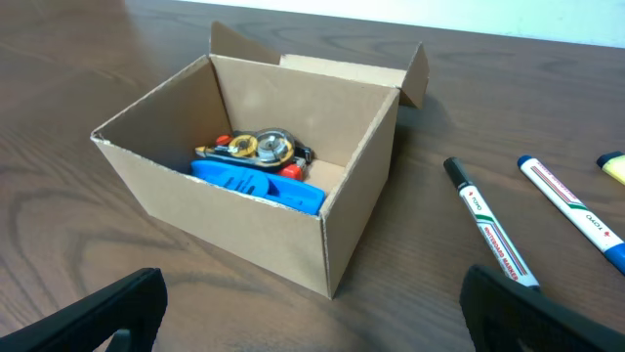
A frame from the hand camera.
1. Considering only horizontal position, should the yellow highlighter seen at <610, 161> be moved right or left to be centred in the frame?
left
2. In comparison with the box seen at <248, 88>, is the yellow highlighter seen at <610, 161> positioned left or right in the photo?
right
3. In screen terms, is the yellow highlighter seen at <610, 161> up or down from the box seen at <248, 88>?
down
